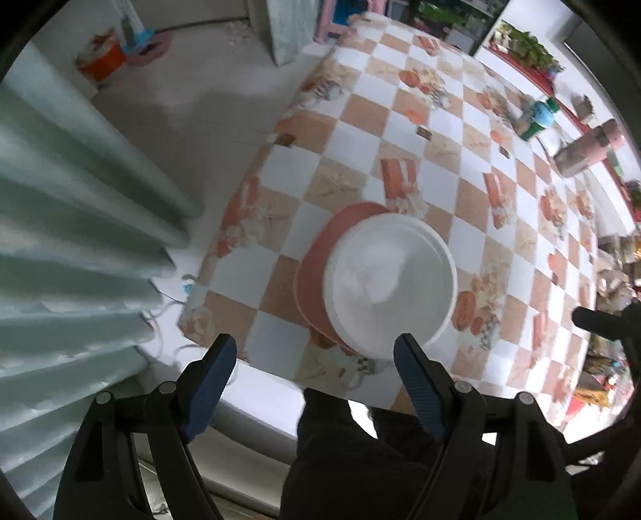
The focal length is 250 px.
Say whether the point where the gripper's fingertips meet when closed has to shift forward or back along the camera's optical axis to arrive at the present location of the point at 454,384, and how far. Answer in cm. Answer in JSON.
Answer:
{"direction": "back", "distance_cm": 6.2}

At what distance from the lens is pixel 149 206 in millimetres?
572

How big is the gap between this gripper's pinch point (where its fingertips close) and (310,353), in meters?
0.13

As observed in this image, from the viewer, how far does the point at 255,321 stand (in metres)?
0.26

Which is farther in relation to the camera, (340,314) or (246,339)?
(246,339)

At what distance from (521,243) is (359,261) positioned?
28.5 cm

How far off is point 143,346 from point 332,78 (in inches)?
39.82

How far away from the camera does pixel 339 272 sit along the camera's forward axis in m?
0.20

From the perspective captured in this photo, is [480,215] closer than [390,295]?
No

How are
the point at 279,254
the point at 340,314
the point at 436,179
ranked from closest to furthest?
1. the point at 340,314
2. the point at 279,254
3. the point at 436,179

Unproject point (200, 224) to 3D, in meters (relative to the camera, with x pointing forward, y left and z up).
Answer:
(0.831, 0.424, 0.179)

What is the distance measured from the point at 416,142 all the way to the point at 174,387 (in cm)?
36.5

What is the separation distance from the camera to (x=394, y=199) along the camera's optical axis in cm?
27.7

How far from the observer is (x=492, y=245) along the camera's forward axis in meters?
0.28

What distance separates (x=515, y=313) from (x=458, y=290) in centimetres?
12.1

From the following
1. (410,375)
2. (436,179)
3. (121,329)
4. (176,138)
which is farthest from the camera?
(176,138)

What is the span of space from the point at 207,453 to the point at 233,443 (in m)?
0.11

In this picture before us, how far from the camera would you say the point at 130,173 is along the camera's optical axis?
16.71 inches

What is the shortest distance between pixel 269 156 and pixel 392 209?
160 millimetres

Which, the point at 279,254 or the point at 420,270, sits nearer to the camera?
the point at 420,270

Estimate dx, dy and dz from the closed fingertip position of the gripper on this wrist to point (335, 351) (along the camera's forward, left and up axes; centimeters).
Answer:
(12.5, -2.3, -5.0)

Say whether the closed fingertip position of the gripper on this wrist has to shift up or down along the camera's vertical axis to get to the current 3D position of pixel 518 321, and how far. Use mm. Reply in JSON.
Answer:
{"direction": "down", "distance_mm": 38}

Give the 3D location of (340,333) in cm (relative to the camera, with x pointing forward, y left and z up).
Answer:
(19.6, -2.1, -4.9)

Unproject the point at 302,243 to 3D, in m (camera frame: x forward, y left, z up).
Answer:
(0.264, 0.013, 0.032)

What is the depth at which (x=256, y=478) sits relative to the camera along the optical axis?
1.620ft

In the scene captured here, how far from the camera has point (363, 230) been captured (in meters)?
0.20

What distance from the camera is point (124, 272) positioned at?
0.56m
